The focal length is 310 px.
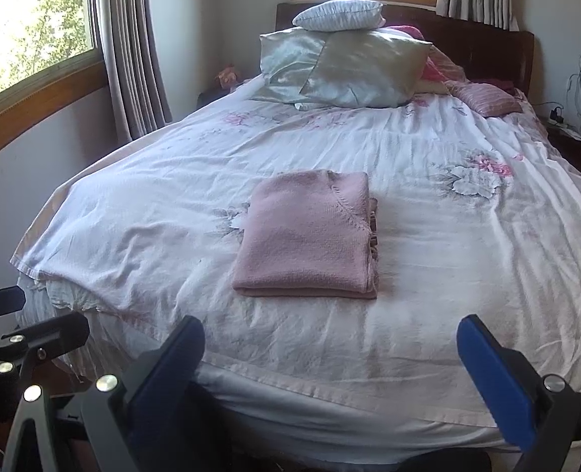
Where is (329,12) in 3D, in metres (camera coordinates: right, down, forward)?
(0.128, -0.925, 1.025)

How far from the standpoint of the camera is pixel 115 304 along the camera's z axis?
0.471 metres

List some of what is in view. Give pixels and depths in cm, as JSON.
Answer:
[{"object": "dark headboard", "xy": [481, 37], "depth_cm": 140.2}, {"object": "garment", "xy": [310, 234], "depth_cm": 47.7}, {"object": "pillows", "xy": [355, 65], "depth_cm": 107.3}]

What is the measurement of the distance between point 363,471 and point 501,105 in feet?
4.930

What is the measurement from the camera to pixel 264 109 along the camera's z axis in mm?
1123

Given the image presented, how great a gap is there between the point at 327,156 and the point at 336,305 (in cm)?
46.3

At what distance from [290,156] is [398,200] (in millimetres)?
325

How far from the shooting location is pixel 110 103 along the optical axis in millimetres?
1282

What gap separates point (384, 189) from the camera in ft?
2.057

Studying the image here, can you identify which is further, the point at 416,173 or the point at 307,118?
the point at 307,118

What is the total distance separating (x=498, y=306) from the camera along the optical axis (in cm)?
37.2

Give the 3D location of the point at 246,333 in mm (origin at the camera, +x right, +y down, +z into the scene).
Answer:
(-66, 140, 430)

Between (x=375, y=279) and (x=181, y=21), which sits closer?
(x=375, y=279)

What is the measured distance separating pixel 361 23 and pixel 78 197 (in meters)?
1.215

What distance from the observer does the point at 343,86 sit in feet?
3.586

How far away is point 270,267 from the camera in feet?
1.479

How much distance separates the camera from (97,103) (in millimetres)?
1213

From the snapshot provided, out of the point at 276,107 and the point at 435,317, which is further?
the point at 276,107
